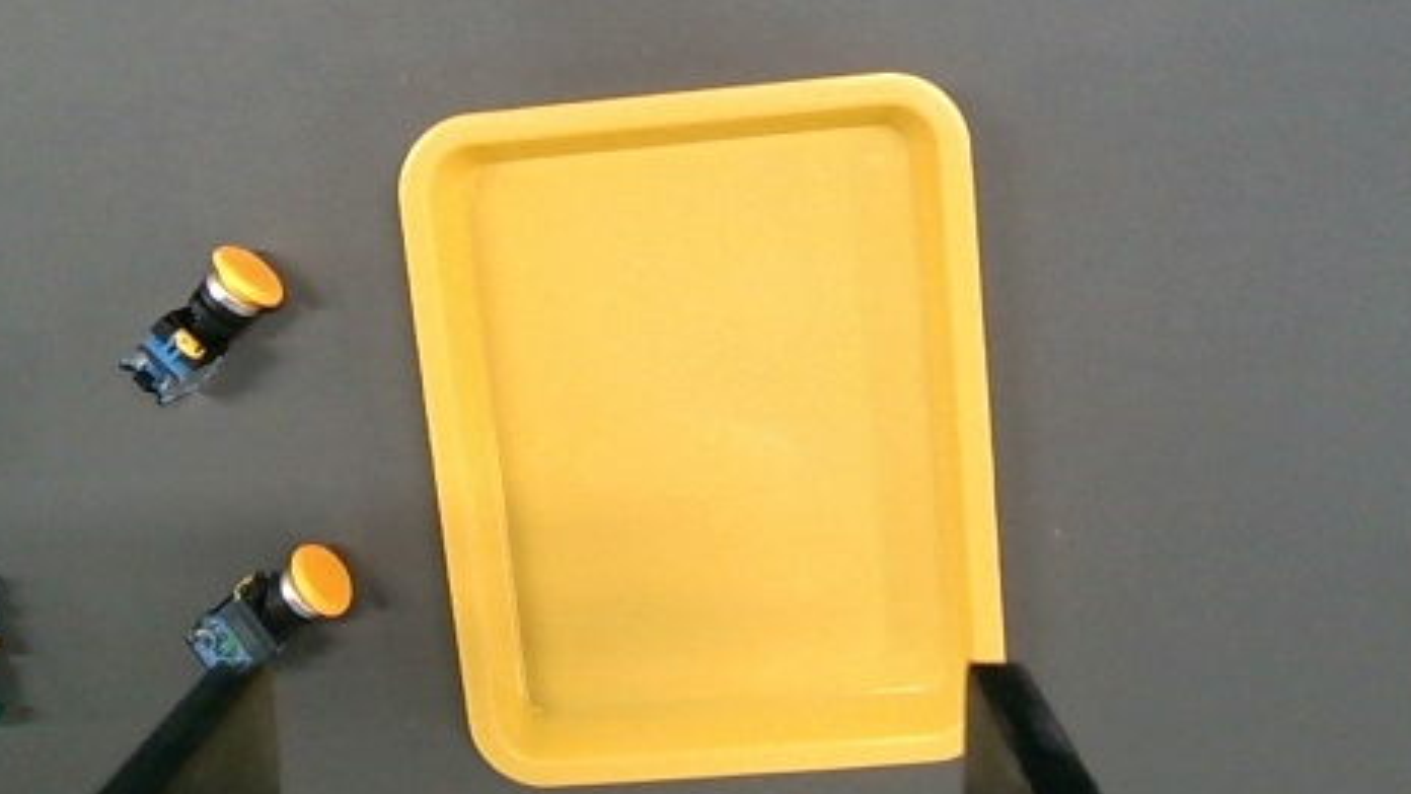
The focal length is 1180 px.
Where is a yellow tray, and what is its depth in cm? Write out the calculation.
Pixel: (713, 424)
Edge pixels: (678, 94), (737, 773)
Span in the image = sqrt((737 - 678)^2 + (773 - 94)^2) = 682 px
Actual span ≈ 33.2 cm
Distance = focal length * actual span / span in the image = 1180 * 33.2 / 682 = 57.4 cm
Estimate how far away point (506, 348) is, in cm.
58.6
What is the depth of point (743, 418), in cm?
58.4
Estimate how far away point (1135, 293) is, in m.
0.566
